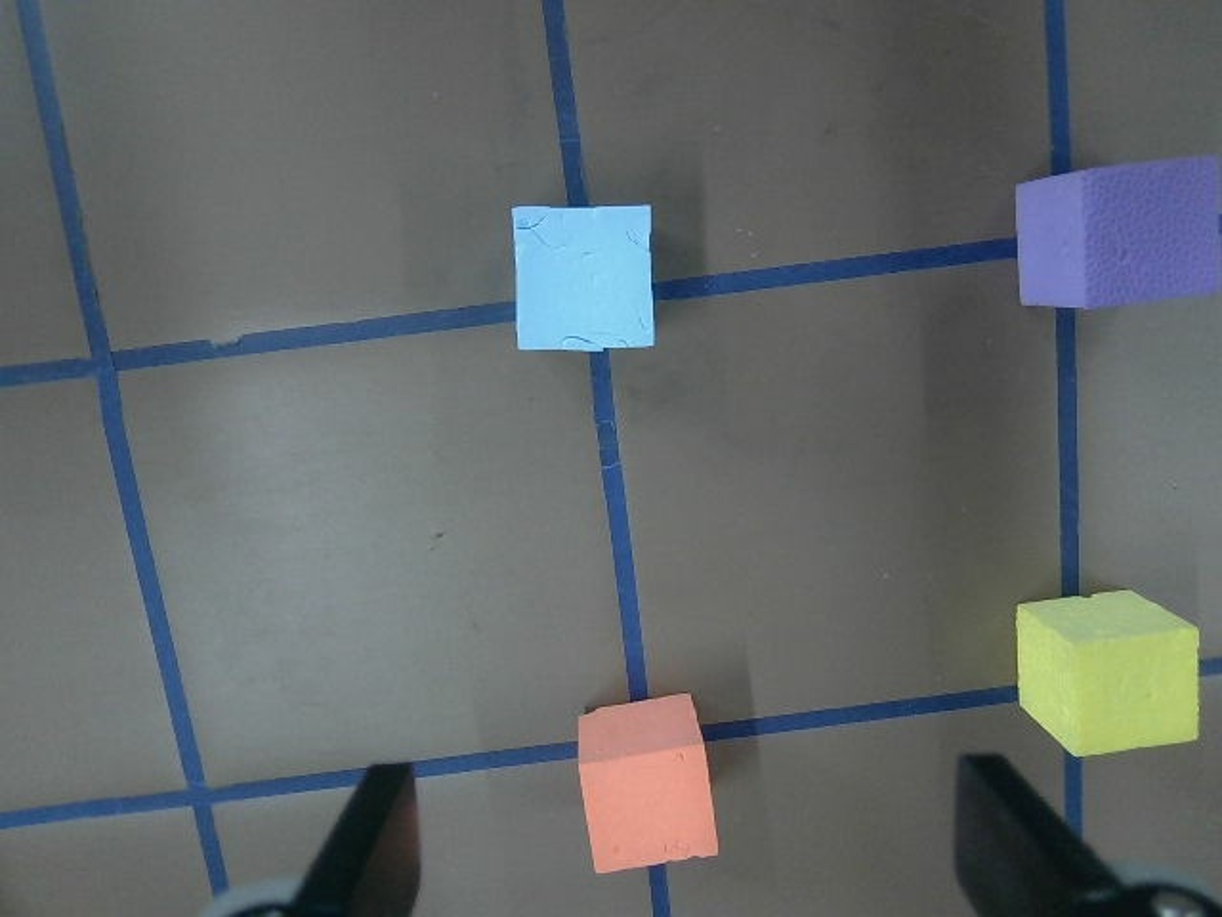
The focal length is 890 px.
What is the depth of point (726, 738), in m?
0.48
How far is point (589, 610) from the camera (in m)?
0.47
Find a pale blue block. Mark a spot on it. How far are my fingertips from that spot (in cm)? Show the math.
Where the fingertips would meet: at (680, 778), depth ≈ 16.0 cm
Pale blue block: at (583, 256), depth ≈ 37.9 cm
Ahead = object depth − fingertip depth = 37.9 − 16.0 = 21.9 cm
Right of the fingertips ≈ -2.5 cm
Down from the fingertips ≈ -14.4 cm
Distance = √(ahead² + right² + down²) = √(21.9² + (-2.5)² + (-14.4)²) = 26.3 cm
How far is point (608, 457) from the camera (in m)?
0.46
